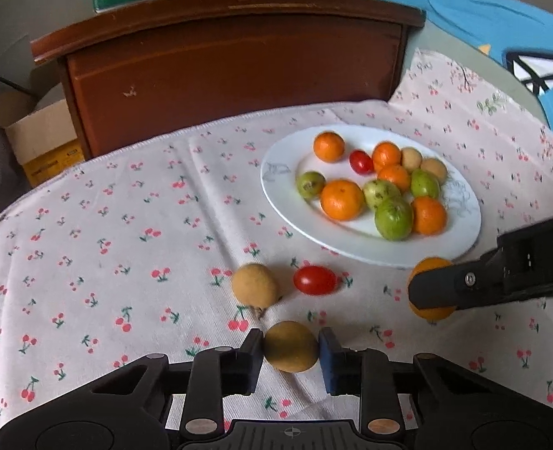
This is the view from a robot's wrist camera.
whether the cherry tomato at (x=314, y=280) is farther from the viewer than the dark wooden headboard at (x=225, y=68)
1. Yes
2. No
2. No
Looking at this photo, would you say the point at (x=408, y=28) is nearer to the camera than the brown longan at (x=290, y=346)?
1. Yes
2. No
2. No
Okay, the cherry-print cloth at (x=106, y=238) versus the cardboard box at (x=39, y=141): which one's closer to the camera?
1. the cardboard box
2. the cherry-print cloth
2. the cherry-print cloth
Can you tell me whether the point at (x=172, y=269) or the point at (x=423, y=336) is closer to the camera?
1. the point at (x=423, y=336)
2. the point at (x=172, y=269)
1. the point at (x=423, y=336)
